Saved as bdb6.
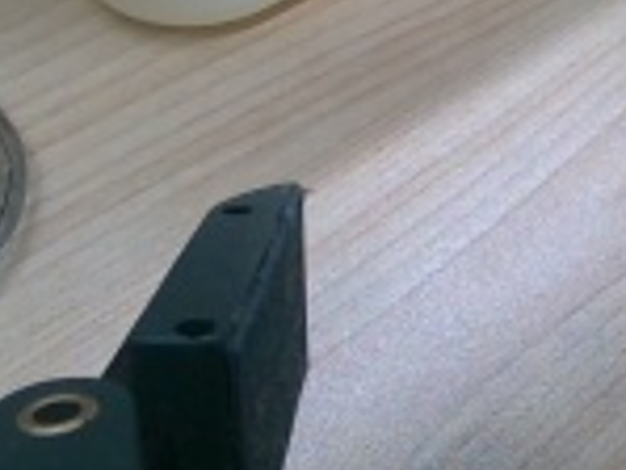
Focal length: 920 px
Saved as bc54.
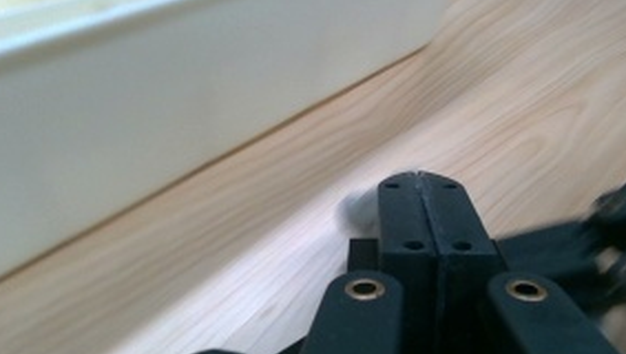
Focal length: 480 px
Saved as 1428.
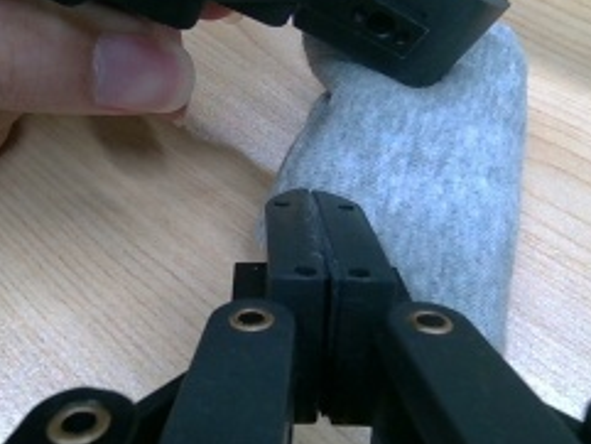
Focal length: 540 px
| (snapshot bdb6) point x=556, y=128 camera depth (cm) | 16.4 |
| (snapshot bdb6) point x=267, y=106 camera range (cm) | 17.1 |
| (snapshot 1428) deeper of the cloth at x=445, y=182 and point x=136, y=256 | point x=136, y=256 |
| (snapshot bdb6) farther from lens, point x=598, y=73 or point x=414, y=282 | point x=598, y=73 |
